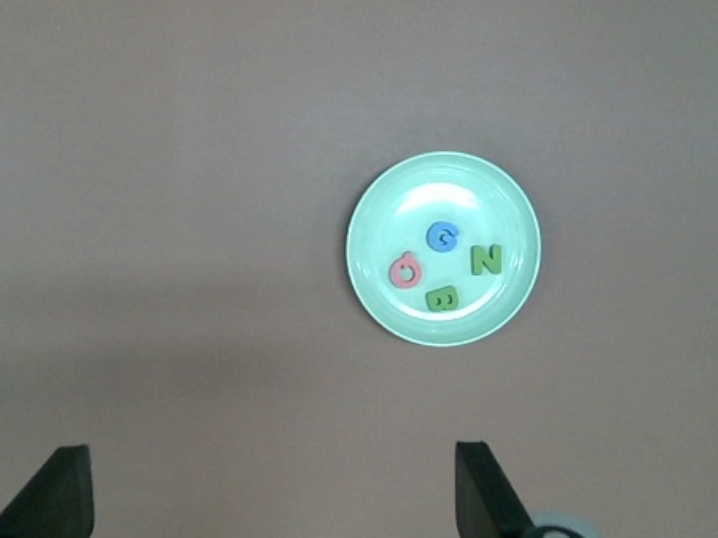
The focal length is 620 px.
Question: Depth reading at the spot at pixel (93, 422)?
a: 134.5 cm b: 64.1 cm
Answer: b

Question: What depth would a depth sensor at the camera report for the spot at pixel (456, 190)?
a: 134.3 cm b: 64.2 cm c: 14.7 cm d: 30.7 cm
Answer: b

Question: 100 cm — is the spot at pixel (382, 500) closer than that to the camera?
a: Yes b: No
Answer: a

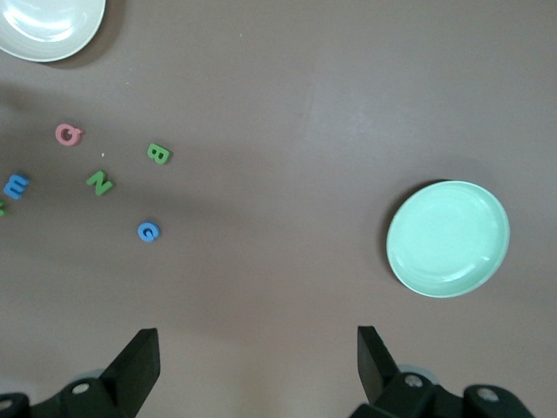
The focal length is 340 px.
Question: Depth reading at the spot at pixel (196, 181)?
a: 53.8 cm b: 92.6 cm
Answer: a

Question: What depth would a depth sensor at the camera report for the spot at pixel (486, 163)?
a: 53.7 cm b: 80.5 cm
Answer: a

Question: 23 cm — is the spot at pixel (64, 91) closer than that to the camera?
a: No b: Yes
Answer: a

